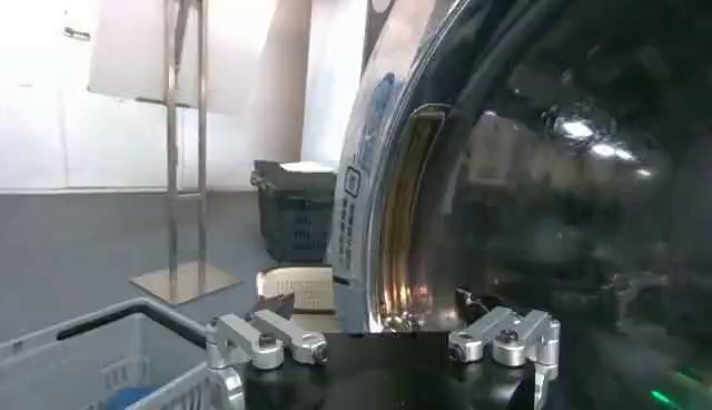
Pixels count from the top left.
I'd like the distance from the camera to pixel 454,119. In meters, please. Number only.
0.263
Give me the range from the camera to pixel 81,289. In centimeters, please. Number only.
127.8
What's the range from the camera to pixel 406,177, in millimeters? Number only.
272
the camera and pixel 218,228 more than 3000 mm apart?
no
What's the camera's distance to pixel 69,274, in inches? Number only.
54.2
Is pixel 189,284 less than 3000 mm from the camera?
yes
